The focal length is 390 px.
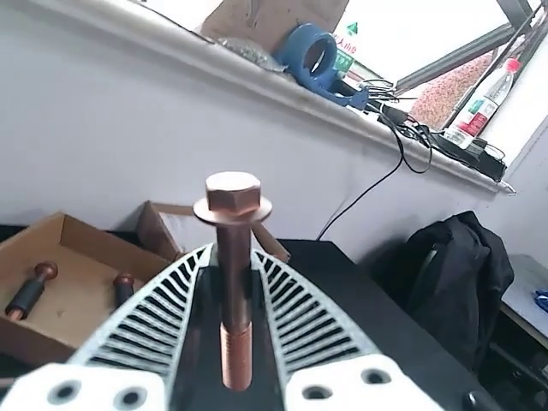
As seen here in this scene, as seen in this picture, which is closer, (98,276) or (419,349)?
(98,276)

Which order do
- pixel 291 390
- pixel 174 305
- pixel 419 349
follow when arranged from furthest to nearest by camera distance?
pixel 419 349 > pixel 174 305 > pixel 291 390

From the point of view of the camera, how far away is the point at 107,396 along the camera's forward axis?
2.75 inches

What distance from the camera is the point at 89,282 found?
18.09 inches

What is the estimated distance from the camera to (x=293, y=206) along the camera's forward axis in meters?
0.805

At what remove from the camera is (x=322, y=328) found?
9.2 centimetres

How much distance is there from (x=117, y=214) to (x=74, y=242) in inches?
3.53

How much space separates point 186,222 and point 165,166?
0.321 feet

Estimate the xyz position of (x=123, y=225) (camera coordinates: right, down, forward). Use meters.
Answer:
(-0.217, 0.036, 0.585)

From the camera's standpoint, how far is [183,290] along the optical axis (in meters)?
0.109

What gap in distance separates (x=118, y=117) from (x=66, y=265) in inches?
7.51

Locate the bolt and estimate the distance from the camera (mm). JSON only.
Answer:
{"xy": [231, 282], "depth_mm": 123}

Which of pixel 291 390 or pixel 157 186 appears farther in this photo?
pixel 157 186

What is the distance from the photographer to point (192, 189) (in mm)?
626

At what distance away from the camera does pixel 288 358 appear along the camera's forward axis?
84mm

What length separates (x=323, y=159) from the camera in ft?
2.531

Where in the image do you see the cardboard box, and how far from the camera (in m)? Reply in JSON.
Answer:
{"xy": [68, 273], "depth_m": 0.457}

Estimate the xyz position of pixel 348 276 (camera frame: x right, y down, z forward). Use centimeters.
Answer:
(18.4, 16.9, 88.1)

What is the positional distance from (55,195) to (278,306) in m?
0.488
